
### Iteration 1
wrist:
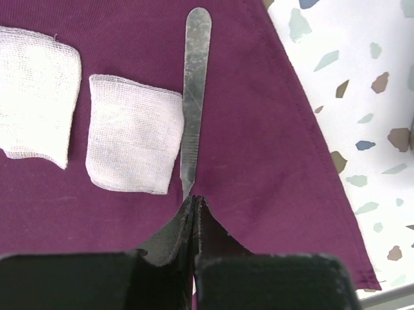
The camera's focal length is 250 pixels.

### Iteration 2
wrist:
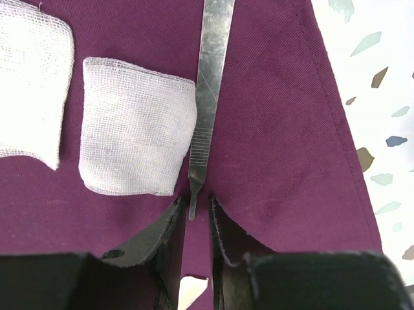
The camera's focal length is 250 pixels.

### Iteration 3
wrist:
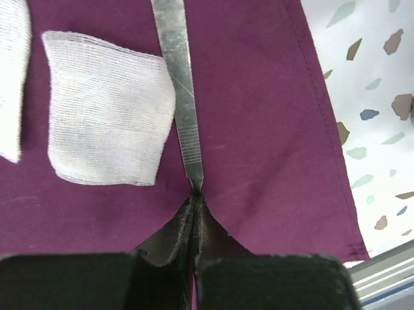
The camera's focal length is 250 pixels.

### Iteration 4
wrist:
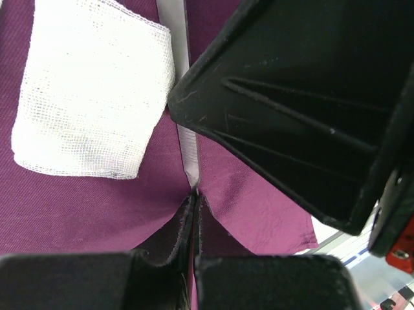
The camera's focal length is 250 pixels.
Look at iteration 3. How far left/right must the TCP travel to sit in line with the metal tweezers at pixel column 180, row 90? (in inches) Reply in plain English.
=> Maybe 0.2 inches to the left.
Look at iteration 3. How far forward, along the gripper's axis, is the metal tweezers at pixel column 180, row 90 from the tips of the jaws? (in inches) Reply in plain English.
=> Roughly 0.5 inches ahead of the tips.
